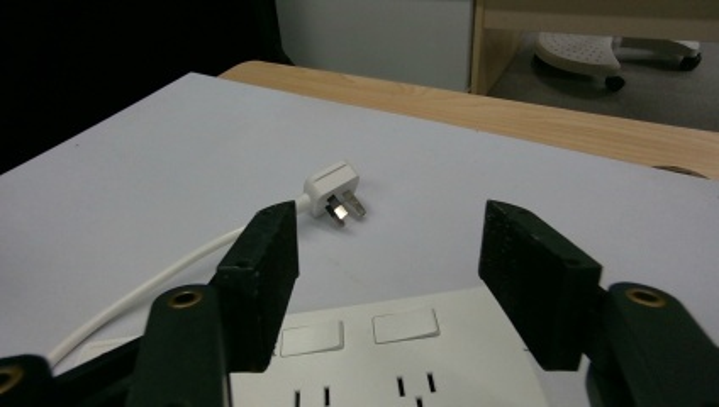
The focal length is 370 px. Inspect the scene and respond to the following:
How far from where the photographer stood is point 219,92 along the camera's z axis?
450mm

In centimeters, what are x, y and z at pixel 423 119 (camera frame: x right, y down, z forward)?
(6.0, -7.8, 34.3)

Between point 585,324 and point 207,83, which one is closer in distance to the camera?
point 585,324

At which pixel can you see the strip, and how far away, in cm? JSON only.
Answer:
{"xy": [407, 363], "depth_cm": 15.9}

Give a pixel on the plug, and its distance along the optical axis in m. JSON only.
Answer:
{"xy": [334, 194], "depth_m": 0.249}

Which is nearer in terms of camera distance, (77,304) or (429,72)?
(77,304)

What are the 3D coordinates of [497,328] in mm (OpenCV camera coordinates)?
(62, 56, 165)

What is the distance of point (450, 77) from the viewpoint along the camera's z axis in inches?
53.89

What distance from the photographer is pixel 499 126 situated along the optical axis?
353 millimetres

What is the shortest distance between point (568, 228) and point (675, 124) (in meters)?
1.36

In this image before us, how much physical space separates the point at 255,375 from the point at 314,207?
11.4 centimetres

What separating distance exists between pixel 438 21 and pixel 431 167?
1.16m

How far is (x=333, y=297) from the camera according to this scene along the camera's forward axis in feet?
0.71

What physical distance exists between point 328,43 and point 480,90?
63.1 cm

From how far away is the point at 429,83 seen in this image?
1.41 metres

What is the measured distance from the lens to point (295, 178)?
0.995 ft

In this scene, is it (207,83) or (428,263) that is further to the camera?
(207,83)

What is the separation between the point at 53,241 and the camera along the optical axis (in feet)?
0.94

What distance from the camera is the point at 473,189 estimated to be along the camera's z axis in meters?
0.27
